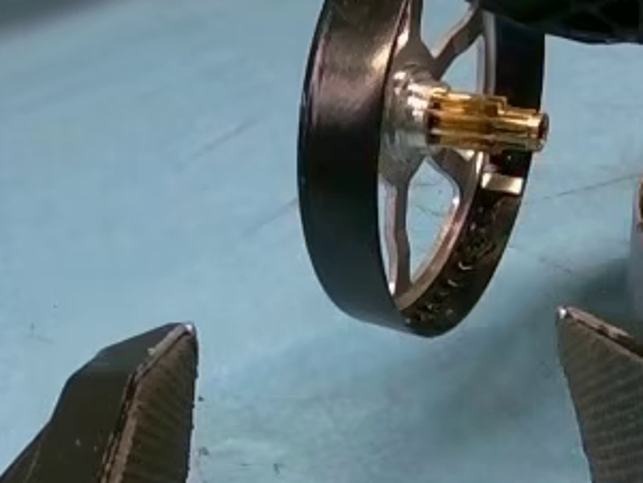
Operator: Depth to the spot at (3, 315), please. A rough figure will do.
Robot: 26 centimeters or so.
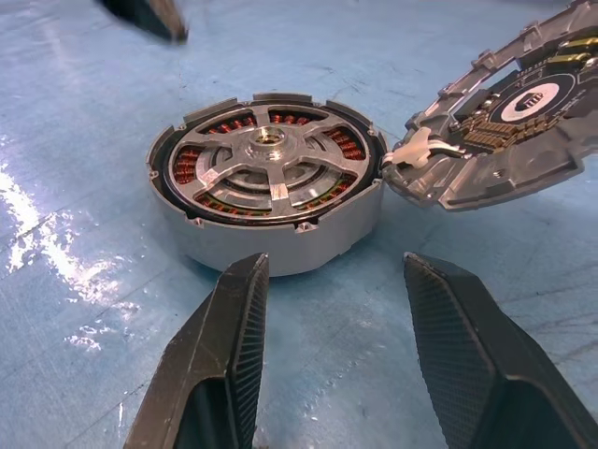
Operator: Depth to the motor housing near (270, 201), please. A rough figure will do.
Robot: 13 centimeters or so.
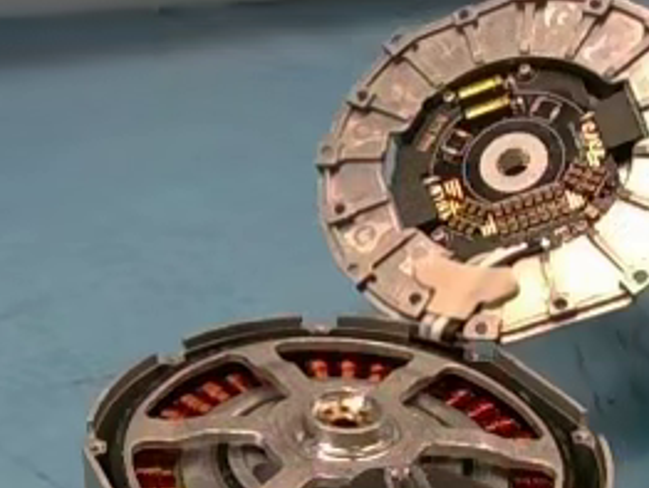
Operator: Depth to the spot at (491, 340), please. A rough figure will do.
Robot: 18 centimeters or so.
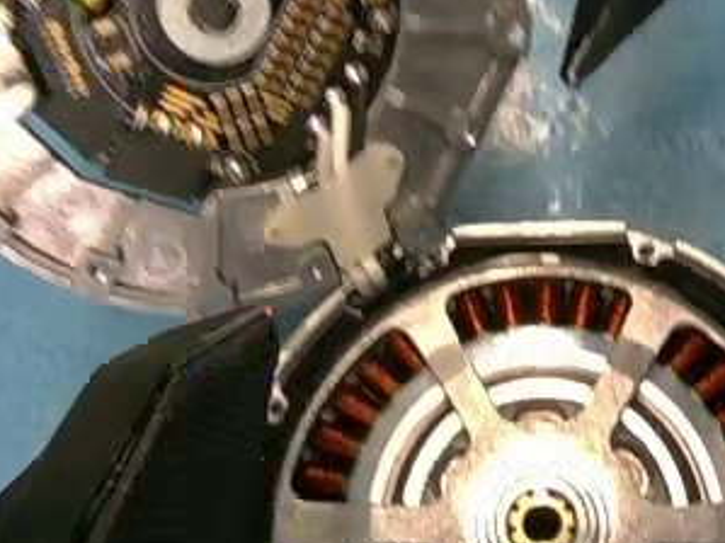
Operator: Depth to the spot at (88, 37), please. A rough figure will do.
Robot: 14 centimeters or so.
